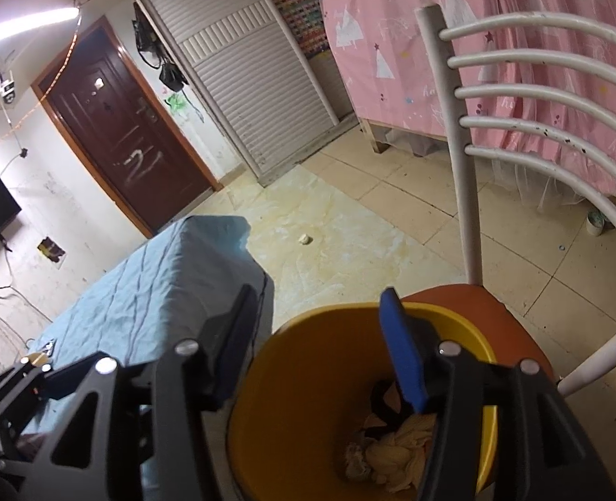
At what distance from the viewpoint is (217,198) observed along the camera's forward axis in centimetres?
243.8

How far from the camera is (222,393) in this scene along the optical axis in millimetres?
72

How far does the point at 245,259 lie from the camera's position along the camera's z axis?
414mm

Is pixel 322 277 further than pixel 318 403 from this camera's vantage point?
Yes

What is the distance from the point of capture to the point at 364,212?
1.378 m

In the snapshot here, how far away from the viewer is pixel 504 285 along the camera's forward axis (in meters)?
0.790

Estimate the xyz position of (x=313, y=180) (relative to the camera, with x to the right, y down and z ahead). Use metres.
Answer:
(0.032, -0.456, 1.823)

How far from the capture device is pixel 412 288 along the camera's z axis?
97.9cm

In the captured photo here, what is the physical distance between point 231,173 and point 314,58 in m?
1.297

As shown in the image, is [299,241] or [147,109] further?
[147,109]

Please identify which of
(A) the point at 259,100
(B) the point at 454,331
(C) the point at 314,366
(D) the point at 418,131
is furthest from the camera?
(A) the point at 259,100

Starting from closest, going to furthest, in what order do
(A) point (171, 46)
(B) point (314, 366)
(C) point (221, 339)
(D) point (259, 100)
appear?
(C) point (221, 339)
(B) point (314, 366)
(A) point (171, 46)
(D) point (259, 100)

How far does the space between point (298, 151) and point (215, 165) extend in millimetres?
883

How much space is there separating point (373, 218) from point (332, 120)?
1.115 metres

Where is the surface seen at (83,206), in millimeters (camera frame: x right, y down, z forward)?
(-2103, -355, 2034)

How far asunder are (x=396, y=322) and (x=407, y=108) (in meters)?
1.299

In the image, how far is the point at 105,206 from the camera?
215.0 cm

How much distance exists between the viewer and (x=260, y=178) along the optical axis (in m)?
2.048

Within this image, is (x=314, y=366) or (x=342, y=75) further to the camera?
(x=342, y=75)

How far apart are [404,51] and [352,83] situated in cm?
45.5

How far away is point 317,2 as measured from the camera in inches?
59.83

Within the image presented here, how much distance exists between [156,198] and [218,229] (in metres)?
2.424

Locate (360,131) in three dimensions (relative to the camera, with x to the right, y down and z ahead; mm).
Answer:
(396, -893, 1993)
